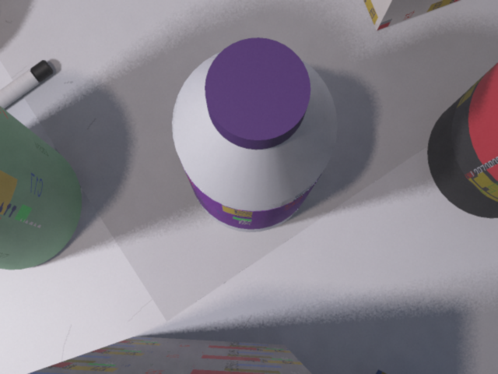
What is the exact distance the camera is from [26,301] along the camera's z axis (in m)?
0.330

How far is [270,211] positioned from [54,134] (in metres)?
0.133

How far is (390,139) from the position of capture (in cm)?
34.3

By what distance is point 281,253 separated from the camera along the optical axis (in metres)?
0.335

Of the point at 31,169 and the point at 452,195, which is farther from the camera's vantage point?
the point at 452,195

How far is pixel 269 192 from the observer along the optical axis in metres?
0.236

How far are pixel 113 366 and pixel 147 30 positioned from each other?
0.202 metres

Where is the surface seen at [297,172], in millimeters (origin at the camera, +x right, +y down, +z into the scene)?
(16, -5, 233)

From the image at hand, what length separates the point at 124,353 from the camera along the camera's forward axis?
0.765 feet

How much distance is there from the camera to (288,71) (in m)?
0.205

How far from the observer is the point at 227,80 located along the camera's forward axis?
0.669 feet

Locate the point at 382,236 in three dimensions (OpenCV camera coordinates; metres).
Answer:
(0.062, 0.023, 0.336)

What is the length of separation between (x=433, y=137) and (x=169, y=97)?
0.126 meters

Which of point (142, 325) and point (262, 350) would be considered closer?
point (262, 350)

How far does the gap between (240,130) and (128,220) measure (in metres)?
0.148

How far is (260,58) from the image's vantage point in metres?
0.205

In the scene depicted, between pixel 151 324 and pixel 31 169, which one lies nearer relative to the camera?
pixel 31 169
